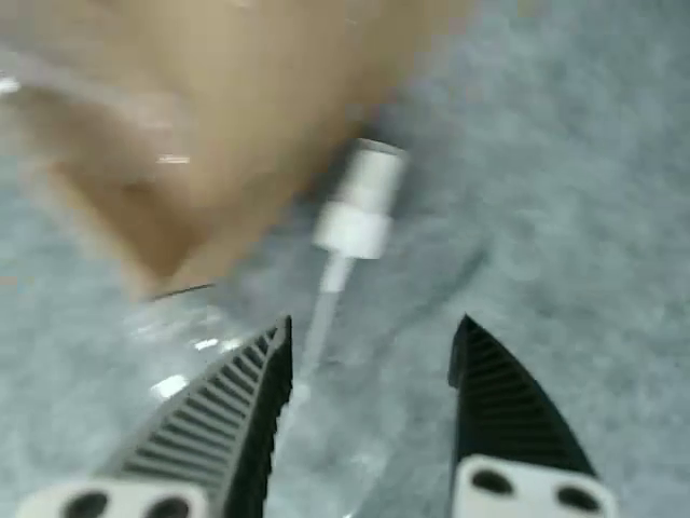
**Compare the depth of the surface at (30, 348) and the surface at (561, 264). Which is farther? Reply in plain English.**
The surface at (30, 348) is more distant.

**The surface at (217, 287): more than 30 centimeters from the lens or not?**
Nope

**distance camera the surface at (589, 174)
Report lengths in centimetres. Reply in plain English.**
The depth is 17.5 centimeters.

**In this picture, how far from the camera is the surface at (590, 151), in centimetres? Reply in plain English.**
That's 17.4 centimeters.

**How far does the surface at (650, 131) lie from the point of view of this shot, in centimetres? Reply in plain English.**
17.0 centimeters from the camera.

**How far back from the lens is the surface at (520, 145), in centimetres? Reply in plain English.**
The camera is 17.9 centimeters from the surface at (520, 145).

